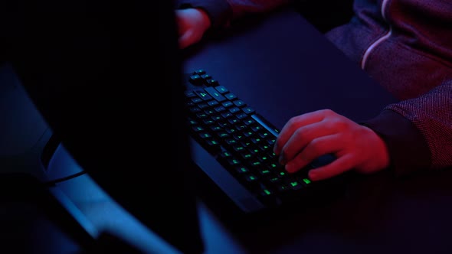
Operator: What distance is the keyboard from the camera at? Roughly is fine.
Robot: approx. 101 centimetres
